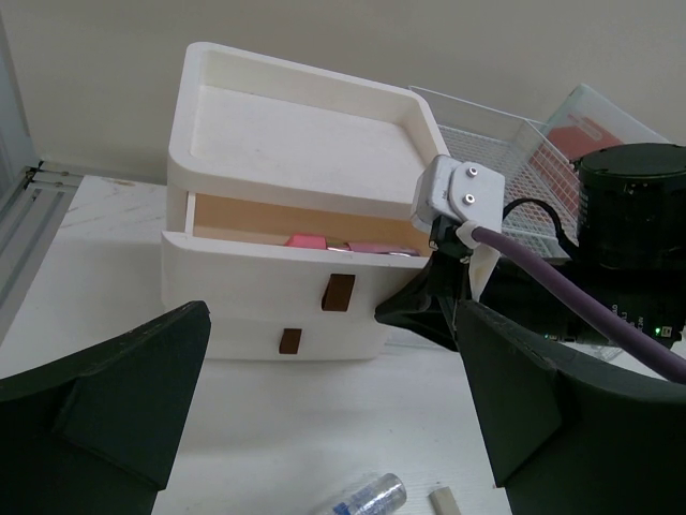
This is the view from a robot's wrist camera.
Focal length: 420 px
Prompt: I want to know how far the spot at pixel column 10, row 363 is from the camera. Answer in centimeters.
Response: 41.9 cm

Prompt: I want to know how far the spot at pixel column 218, row 394 is from the camera. Answer in centimeters.
Response: 46.0 cm

Prompt: I want to know how far the spot at pixel column 536, row 365 is from the camera. Answer in centimeters.
Response: 8.8 cm

Prompt: I want to know how far the spot at pixel column 39, row 429 is from the camera. Answer in centimeters.
Response: 6.9 cm

Prompt: I want to know how far the spot at pixel column 601, row 221 is from the camera. Answer in centimeters.
Response: 23.0 cm

Prompt: I want to know how far the spot at pixel column 227, row 267 is from the camera. Answer in centimeters.
Response: 29.6 cm

Prompt: For this image, determine the depth of the spot at pixel column 536, row 309. Answer in centimeters.
Response: 25.9 cm

